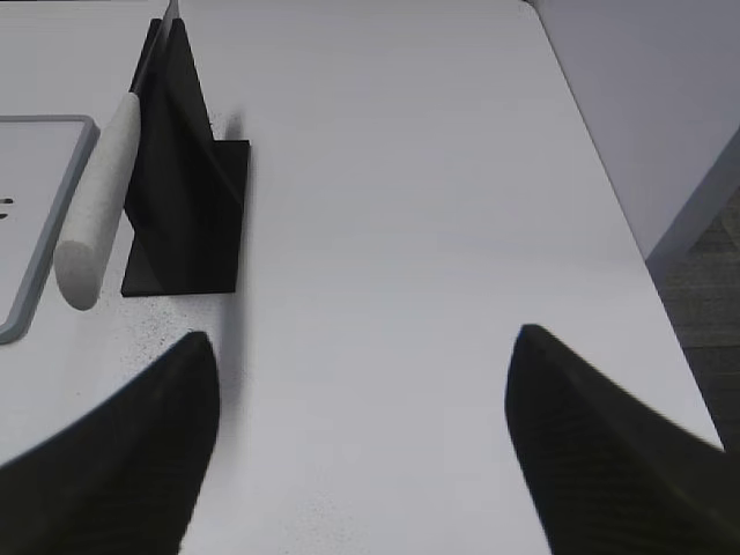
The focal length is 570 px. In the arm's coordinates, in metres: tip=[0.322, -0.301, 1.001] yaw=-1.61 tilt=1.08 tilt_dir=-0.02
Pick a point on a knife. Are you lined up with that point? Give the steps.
Knife: pixel (98, 202)
Going straight down, the gripper lands: below the image
Offset right in the image ≈ -0.121 m
Offset up in the image ≈ 0.124 m
Image right, in the arm's axes = (cos(yaw), sin(yaw)) = (cos(-1.61), sin(-1.61)) = (-0.039, -0.999)
Image up, in the arm's axes = (-sin(yaw), cos(yaw)) = (0.999, -0.039)
Move = offset right · image right + offset up · image up = -0.121 · (-0.039, -0.999) + 0.124 · (0.999, -0.039) = (0.129, 0.116) m
Target = tip + move = (0.322, -0.301) + (0.129, 0.116) = (0.451, -0.185) m
Distance to move = √(0.129² + 0.116²) = 0.173 m
Lined up (within 0.02 m)? 0.173 ≥ 0.02, so no
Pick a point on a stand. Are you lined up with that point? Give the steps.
Stand: pixel (186, 197)
Going straight down, the gripper lands: below the image
Offset right in the image ≈ -0.122 m
Offset up in the image ≈ 0.214 m
Image right, in the arm's axes = (cos(yaw), sin(yaw)) = (cos(-1.61), sin(-1.61)) = (-0.039, -0.999)
Image up, in the arm's axes = (-sin(yaw), cos(yaw)) = (0.999, -0.039)
Move = offset right · image right + offset up · image up = -0.122 · (-0.039, -0.999) + 0.214 · (0.999, -0.039) = (0.219, 0.114) m
Target = tip + move = (0.322, -0.301) + (0.219, 0.114) = (0.541, -0.187) m
Distance to move = √(0.219² + 0.114²) = 0.247 m
Lined up (within 0.02 m)? 0.247 ≥ 0.02, so no
